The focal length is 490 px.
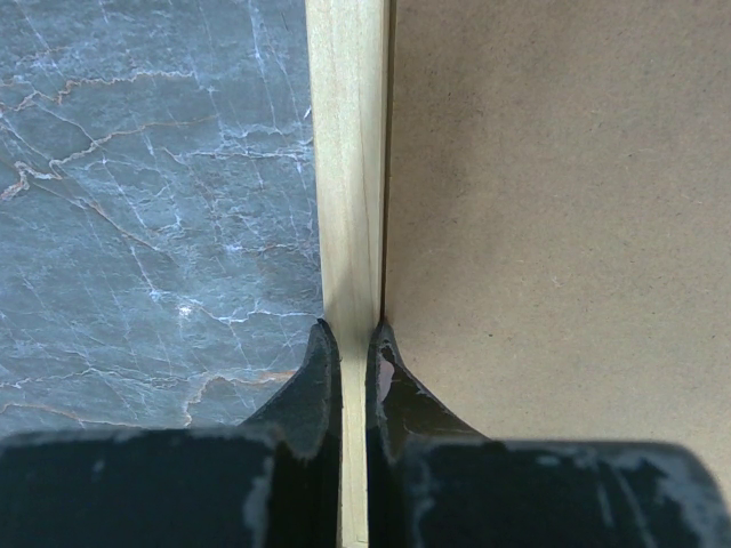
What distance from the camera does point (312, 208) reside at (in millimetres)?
138

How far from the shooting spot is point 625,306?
139 mm

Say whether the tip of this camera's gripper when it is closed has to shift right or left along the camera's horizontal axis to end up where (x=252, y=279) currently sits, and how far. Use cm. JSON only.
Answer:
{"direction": "left", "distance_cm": 3.4}

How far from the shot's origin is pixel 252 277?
157 millimetres

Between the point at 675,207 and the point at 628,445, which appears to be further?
the point at 675,207

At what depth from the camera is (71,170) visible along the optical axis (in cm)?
14.4

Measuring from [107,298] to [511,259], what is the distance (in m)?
0.14

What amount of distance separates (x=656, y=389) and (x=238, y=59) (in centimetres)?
15.6

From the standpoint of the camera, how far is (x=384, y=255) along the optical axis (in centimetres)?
14.4

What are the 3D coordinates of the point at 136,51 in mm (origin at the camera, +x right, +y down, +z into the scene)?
(-56, -54, 120)

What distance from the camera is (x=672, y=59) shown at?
101 millimetres

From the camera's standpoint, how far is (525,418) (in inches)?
6.86

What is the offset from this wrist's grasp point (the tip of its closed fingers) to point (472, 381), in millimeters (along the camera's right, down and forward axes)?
(39, 18, 19)

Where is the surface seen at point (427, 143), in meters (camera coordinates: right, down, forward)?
(0.015, -0.032, 0.121)

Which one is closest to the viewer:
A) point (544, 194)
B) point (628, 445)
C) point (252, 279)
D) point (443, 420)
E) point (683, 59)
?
point (628, 445)

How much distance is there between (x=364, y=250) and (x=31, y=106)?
3.94 inches

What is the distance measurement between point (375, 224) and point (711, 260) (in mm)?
87

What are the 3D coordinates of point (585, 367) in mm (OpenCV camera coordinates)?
(69, 29, 155)

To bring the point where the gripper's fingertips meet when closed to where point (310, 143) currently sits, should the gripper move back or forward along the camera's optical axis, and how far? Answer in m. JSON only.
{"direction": "back", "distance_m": 0.023}

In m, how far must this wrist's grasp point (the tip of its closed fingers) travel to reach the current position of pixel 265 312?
0.04

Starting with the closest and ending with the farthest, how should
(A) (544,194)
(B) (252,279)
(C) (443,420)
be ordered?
1. (C) (443,420)
2. (A) (544,194)
3. (B) (252,279)

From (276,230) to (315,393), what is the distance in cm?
6.5

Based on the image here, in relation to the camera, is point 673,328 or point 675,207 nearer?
point 675,207

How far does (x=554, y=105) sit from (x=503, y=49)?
1.7 centimetres

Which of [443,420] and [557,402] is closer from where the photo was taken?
[443,420]

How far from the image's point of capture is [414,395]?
91 mm

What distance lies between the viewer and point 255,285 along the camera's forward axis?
159mm
